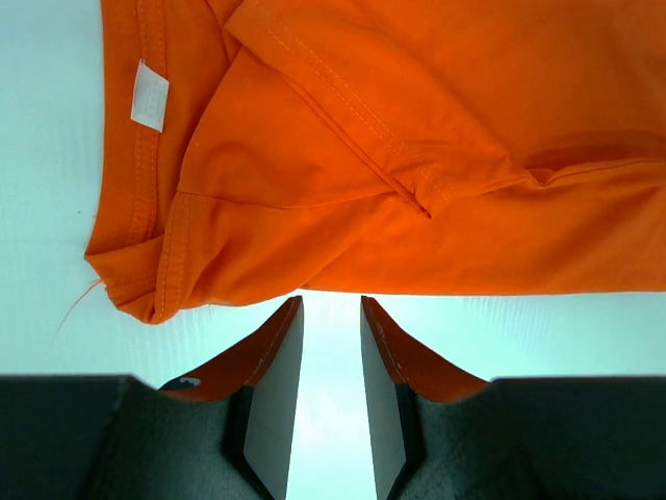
<question>Can you measure the white label located at (151,96) to the spot at pixel (96,29) (centimetres)?</question>
<answer>About 4.4 cm apart.</answer>
<question>At what distance from the camera does the white label located at (151,96) appear (centimetres)?</question>
<answer>Close to 19.9 cm.</answer>
<question>Would you say the spot at pixel (459,348) lies more than 70 cm from where the camera is? (Y/N)</question>
<answer>N</answer>
<question>How far back from the lens is the spot at pixel (536,76) (centimetres)?</question>
<answer>24.4 cm from the camera.</answer>
<question>Distance, the spot at pixel (314,167) to the spot at pixel (618,82) (centimetres)?</question>
<answer>Looks like 19.7 cm.</answer>
<question>Work out how far the spot at pixel (618,82) is from the camera's viewpoint. Report lengths in centimetres.</question>
<answer>Depth: 25.3 cm.</answer>
<question>Range to the spot at pixel (344,179) (centimetres)?</question>
<answer>About 24.1 cm.</answer>
